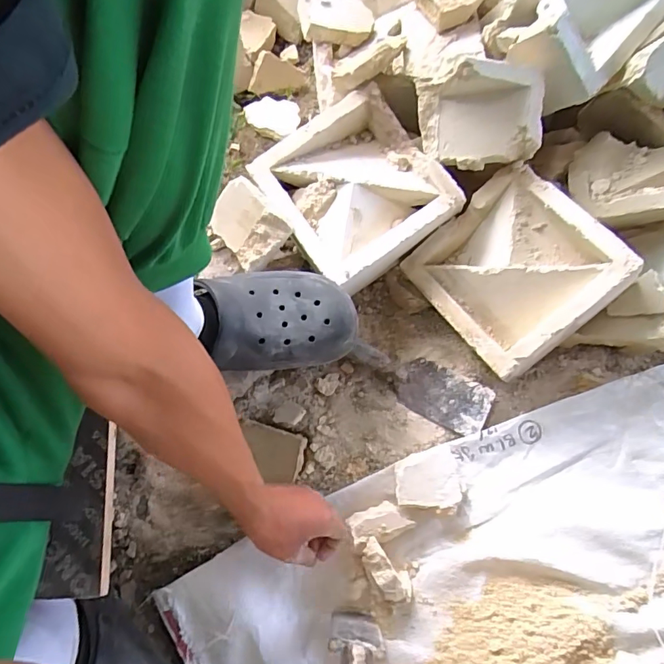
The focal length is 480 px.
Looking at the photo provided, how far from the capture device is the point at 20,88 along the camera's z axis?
14.5 centimetres

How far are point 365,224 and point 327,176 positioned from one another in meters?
0.08

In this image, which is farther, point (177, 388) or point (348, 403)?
point (348, 403)

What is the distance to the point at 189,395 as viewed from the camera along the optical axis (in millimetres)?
304

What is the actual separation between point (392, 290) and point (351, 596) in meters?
0.39

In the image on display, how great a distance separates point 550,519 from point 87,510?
51.3 centimetres

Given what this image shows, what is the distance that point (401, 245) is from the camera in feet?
1.96

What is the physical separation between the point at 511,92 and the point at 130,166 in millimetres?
481

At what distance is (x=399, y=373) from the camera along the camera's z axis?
61.7 centimetres

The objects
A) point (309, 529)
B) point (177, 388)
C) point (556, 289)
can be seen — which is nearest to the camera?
point (177, 388)

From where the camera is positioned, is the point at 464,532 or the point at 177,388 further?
the point at 464,532

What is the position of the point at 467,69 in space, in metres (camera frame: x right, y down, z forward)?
(0.152, -0.294, 0.537)

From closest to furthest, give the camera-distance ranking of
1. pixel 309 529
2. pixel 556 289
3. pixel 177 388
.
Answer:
pixel 177 388 → pixel 309 529 → pixel 556 289

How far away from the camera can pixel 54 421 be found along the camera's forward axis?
0.37m

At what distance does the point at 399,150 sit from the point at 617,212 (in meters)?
0.28

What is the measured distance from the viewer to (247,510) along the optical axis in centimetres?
43.5

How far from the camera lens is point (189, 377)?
0.30 m

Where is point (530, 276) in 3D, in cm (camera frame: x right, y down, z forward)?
(23.8, -6.6, 57.4)

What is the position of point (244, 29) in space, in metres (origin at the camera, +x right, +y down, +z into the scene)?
(-0.147, -0.506, 0.803)

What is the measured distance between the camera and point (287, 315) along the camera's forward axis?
0.53m

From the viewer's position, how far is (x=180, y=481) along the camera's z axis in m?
0.59

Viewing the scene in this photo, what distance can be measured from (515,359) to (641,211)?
233mm

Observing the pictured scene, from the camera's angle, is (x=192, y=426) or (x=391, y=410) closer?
(x=192, y=426)
